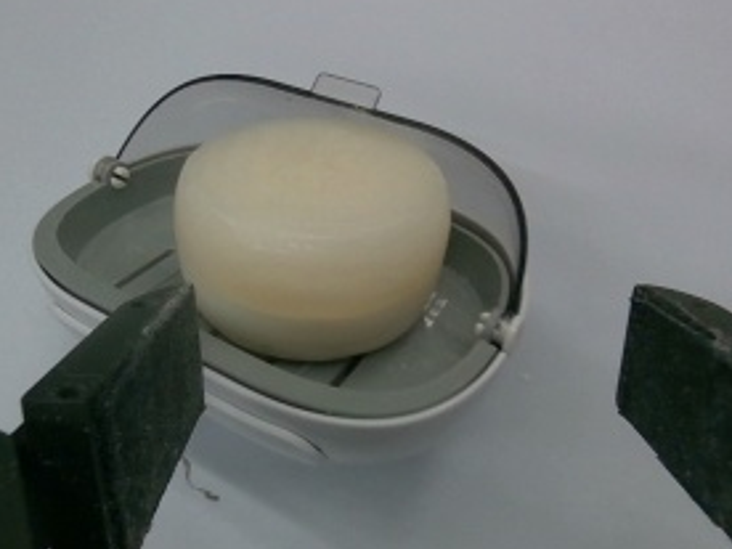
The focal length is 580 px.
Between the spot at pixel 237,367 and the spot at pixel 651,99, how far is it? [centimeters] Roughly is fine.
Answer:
17 centimeters
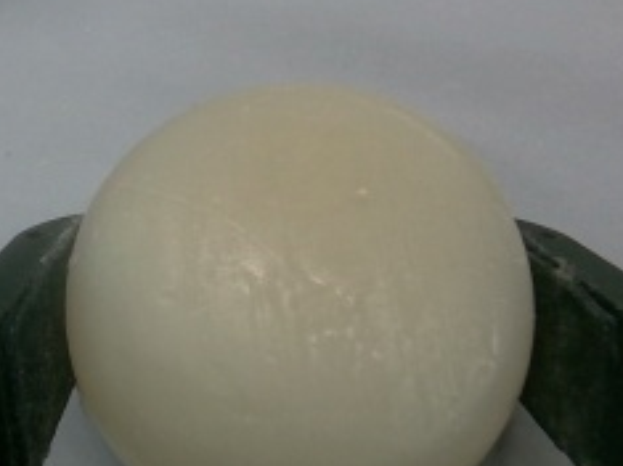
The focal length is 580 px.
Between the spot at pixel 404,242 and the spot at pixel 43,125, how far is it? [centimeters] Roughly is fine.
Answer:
9 centimeters
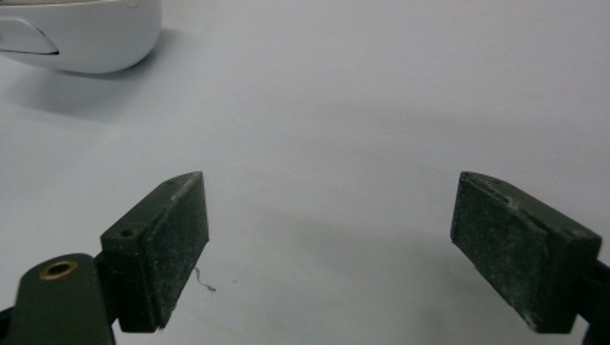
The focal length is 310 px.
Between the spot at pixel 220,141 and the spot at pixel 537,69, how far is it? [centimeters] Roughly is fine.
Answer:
16 centimeters
